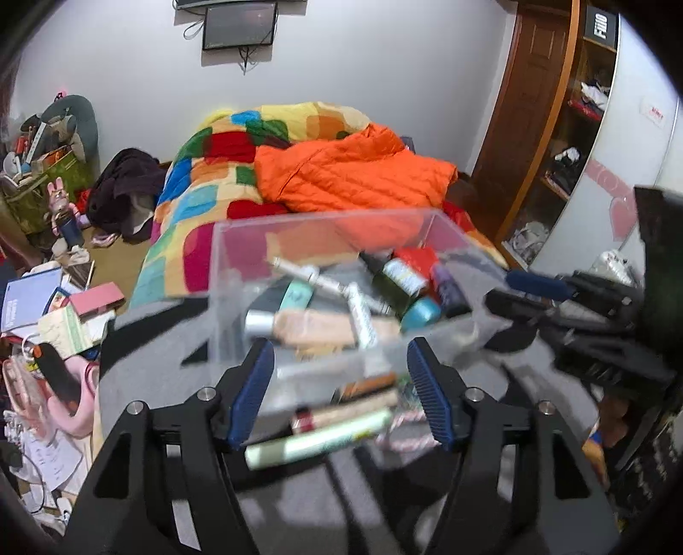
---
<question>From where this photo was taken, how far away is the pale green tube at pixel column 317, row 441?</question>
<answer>about 15.1 cm</answer>
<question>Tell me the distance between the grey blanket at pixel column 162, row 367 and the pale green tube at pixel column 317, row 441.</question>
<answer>about 14.7 cm</answer>
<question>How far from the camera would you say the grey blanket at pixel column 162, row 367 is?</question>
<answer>about 18.0 cm</answer>
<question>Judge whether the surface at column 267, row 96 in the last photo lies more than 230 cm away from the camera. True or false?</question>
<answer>false</answer>
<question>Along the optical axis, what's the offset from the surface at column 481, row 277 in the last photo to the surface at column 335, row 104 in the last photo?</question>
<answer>about 55.9 cm</answer>
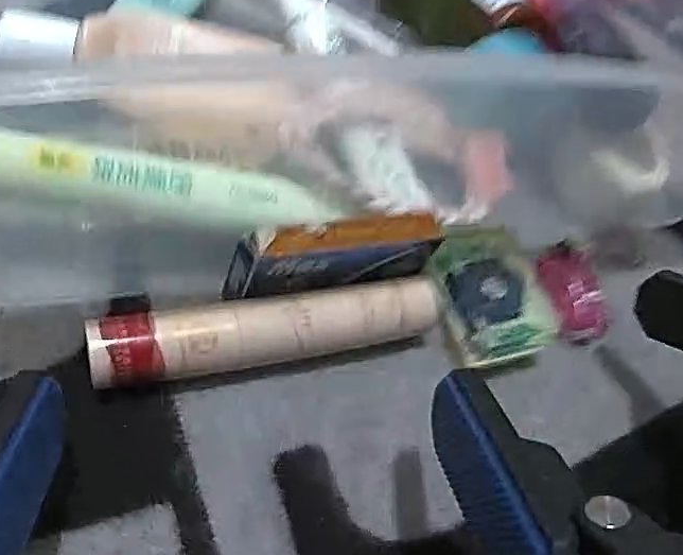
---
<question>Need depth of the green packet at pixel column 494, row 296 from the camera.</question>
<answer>about 16.8 cm</answer>
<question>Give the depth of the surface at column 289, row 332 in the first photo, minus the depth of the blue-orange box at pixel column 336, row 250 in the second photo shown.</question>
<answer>7.2 cm</answer>
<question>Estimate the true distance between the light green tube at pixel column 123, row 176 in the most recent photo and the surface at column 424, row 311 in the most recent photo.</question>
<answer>about 8.0 cm</answer>
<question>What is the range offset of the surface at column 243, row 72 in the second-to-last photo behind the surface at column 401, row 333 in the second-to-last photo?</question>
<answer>about 88.5 cm</answer>
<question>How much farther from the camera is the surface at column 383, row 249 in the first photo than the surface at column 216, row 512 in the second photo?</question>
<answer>18.6 cm</answer>
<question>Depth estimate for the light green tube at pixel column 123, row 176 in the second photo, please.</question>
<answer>about 11.1 cm</answer>
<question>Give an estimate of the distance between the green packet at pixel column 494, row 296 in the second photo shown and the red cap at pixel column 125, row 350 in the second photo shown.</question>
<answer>about 9.4 cm</answer>
